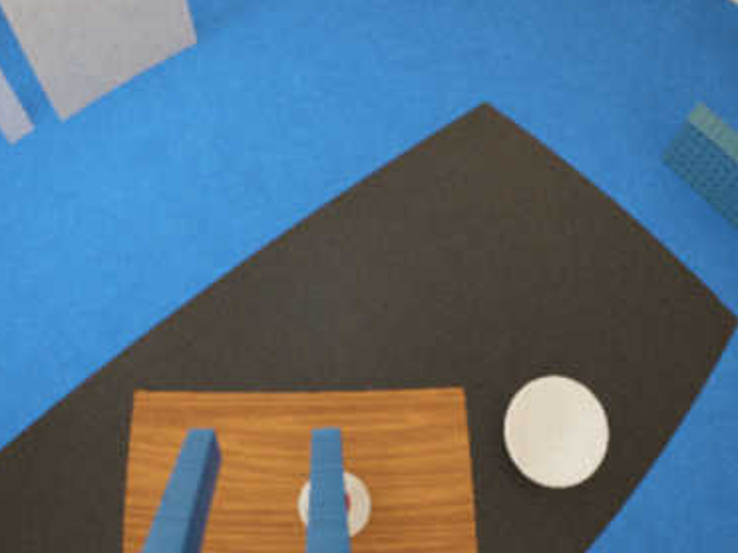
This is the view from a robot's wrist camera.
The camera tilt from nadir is 29 degrees.
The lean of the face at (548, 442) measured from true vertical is 90 degrees.
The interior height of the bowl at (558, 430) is 0.03 m.
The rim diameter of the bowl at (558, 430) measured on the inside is 0.12 m.
